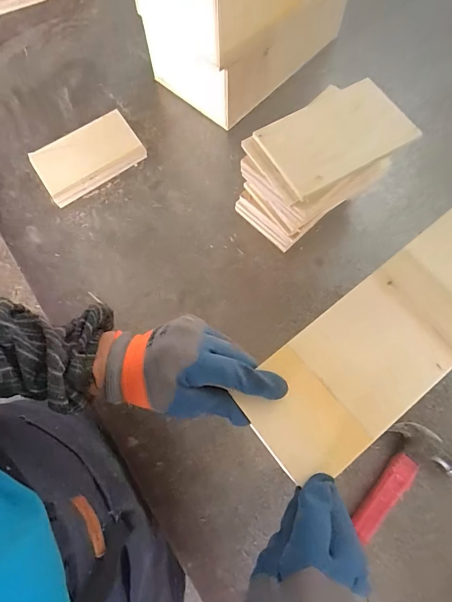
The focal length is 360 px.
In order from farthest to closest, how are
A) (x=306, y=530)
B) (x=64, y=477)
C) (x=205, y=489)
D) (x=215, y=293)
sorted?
(x=215, y=293) > (x=205, y=489) > (x=64, y=477) > (x=306, y=530)

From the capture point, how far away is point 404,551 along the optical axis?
45.7 centimetres

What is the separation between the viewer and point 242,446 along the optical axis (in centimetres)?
50.9

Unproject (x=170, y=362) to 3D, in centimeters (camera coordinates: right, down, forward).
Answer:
(-4.7, 5.2, 30.1)

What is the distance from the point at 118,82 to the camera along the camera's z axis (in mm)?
740

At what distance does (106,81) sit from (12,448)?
0.723 metres

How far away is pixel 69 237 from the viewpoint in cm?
61.4

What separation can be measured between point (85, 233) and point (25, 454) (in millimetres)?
375

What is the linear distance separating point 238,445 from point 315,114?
1.533 ft

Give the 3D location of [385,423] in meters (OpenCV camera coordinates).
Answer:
(0.143, 0.109, 0.317)

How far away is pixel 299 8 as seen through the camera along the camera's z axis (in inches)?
23.21

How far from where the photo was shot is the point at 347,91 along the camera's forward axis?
0.486m

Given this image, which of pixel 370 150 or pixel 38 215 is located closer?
pixel 370 150

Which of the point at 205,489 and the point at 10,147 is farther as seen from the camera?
the point at 10,147

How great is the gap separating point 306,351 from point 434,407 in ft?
1.021

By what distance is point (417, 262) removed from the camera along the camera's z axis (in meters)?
0.372

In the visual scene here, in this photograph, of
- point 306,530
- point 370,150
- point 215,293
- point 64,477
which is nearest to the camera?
point 306,530

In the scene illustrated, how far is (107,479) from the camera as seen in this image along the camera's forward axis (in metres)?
0.450

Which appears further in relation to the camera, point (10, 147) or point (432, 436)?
point (10, 147)

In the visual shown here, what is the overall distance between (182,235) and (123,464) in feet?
1.223

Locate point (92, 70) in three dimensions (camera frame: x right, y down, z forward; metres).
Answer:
(-0.286, -0.495, 0.761)

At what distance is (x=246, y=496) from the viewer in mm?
490

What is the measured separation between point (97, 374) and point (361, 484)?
38.4cm
